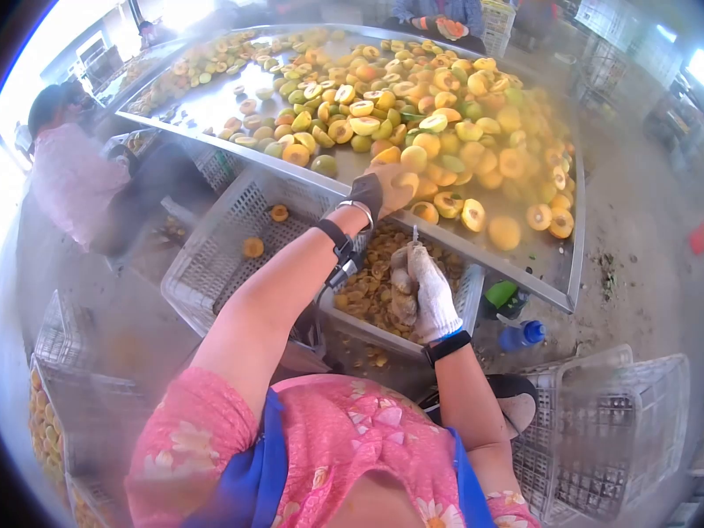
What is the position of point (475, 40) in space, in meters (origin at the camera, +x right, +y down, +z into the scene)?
(0.544, -1.039, 0.819)

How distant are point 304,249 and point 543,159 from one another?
0.595 meters

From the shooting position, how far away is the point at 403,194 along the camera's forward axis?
452 millimetres

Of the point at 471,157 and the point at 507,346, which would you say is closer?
the point at 471,157

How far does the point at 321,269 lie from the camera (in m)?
0.369

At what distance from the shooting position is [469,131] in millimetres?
479

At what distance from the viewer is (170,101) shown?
0.878 m

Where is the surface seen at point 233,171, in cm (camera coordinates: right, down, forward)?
(-50.8, -38.9, 101.8)

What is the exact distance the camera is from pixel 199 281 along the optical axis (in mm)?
783

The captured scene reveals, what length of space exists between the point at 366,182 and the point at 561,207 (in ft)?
1.509

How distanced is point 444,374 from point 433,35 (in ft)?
4.354

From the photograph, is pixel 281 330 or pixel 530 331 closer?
pixel 281 330

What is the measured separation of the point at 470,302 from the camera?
1.944 feet

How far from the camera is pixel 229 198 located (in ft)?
2.482

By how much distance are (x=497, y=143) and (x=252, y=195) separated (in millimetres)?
746

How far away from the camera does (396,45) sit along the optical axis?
86.8cm

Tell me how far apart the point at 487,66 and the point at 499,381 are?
801 millimetres

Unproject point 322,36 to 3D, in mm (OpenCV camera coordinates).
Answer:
(-175, -1119, 969)

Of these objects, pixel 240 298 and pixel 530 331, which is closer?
pixel 240 298

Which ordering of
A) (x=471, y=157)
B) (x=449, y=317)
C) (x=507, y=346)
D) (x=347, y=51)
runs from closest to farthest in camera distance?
(x=449, y=317), (x=471, y=157), (x=507, y=346), (x=347, y=51)

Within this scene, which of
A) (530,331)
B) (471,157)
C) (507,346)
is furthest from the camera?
(507,346)

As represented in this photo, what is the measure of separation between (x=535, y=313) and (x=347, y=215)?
0.826 metres

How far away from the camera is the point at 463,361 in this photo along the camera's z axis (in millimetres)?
340
